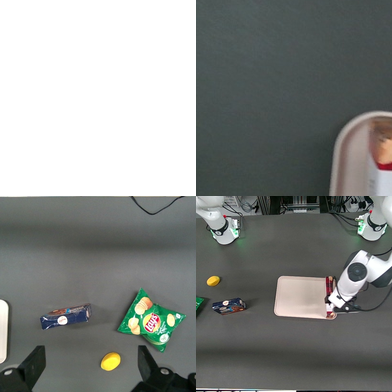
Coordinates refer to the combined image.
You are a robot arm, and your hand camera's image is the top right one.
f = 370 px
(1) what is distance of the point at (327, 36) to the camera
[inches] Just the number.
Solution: 10.0
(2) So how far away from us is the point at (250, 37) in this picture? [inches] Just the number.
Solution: 10.2
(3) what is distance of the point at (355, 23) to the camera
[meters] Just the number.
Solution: 0.251
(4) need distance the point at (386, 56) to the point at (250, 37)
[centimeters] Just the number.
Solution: 9.2
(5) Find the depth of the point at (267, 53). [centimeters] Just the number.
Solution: 25.8
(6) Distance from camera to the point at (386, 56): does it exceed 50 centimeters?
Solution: No
